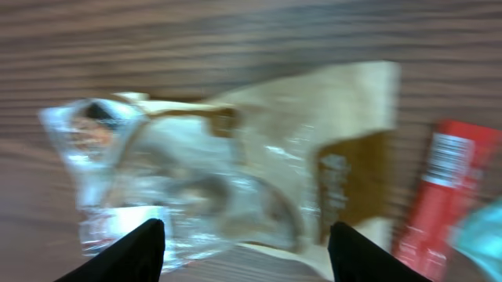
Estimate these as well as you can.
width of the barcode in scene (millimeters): 25
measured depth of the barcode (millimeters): 168
